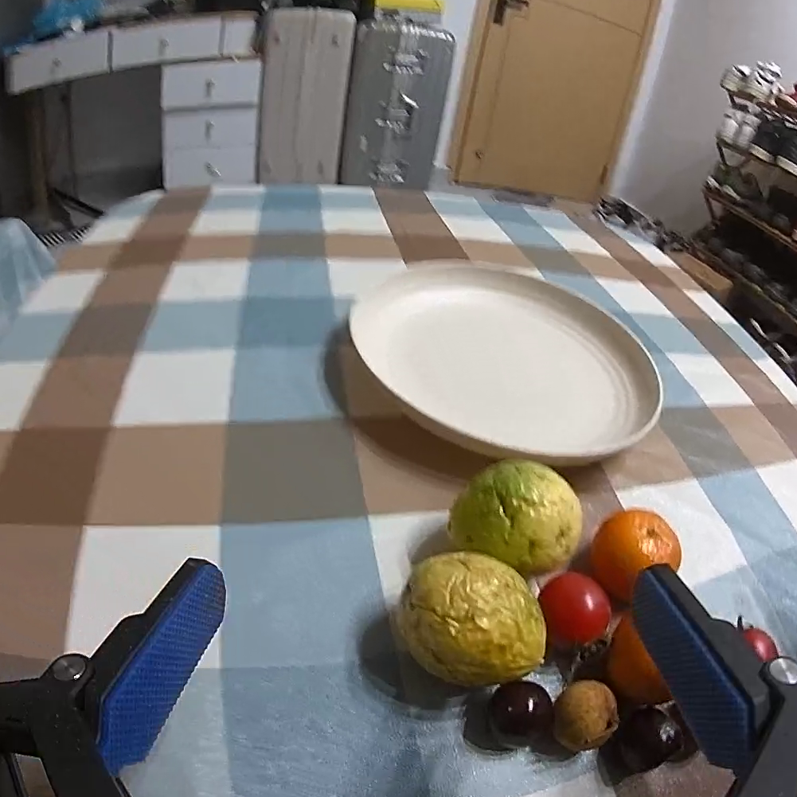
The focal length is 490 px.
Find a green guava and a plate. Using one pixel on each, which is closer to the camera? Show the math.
Green guava: at (517, 513), depth ≈ 17.3 cm
Plate: at (499, 359), depth ≈ 31.7 cm
Compare the depths: 17.3 < 31.7
Closer: green guava
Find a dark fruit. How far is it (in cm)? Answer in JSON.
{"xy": [521, 711], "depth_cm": 14.0}
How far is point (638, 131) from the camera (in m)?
2.153
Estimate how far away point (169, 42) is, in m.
1.078
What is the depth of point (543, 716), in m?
0.141
